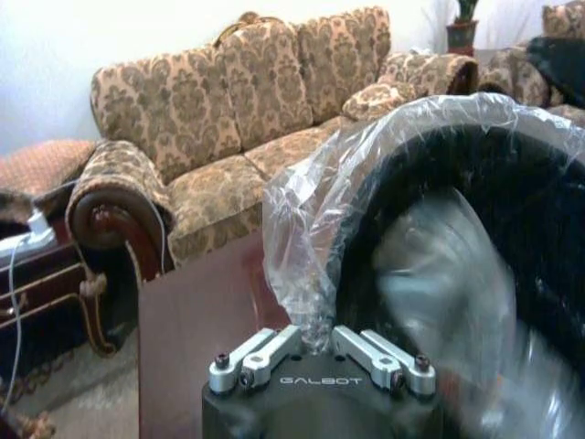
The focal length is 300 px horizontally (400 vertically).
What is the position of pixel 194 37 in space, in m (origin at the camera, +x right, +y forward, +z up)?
(-0.689, 1.996, 0.933)

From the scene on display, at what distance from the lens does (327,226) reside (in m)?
0.215

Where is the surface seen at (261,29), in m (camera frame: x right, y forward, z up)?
(-0.226, 1.930, 0.941)

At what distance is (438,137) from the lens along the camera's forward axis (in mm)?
244

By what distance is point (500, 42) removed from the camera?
10.379 ft

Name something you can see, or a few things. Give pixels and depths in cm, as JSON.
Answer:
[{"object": "sofa", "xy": [255, 118], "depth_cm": 194.9}, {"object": "trash bin", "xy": [475, 238], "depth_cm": 27.0}]

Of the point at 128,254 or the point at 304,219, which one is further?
the point at 128,254

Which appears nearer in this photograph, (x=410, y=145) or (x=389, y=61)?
(x=410, y=145)

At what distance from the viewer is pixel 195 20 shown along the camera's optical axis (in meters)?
1.972

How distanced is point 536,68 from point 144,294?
2.117 m

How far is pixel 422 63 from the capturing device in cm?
196.8

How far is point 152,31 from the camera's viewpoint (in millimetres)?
1881

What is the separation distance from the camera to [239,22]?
2.025m

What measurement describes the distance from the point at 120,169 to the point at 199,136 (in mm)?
578

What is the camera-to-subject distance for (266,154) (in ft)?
5.873

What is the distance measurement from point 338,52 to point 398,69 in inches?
17.07

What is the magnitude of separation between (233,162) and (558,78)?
184.7 cm
